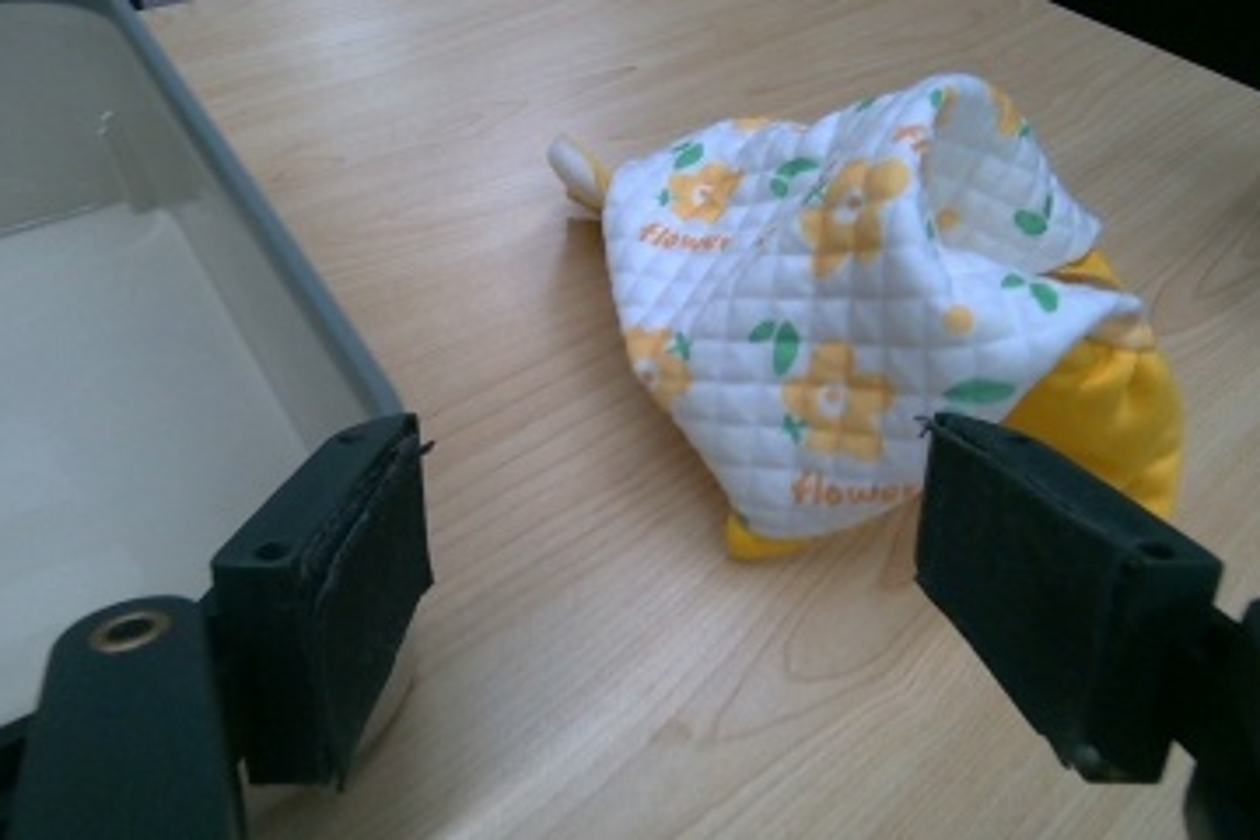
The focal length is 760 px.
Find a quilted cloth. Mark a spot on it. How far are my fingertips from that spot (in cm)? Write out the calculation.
Where the fingertips would meet: pixel (660, 470), depth ~ 11.4 cm
Quilted cloth: pixel (834, 253), depth ~ 19.1 cm
Ahead = object depth - fingertip depth = 19.1 - 11.4 = 7.7 cm
Right of the fingertips ~ 5.0 cm
Down from the fingertips ~ -4.9 cm
Distance = sqrt(ahead**2 + right**2 + down**2) = sqrt(7.7**2 + 5.0**2 + (-4.9)**2) = 10.4 cm
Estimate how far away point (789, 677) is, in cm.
20.3
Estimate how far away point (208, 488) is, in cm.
22.7
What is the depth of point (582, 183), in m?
0.29
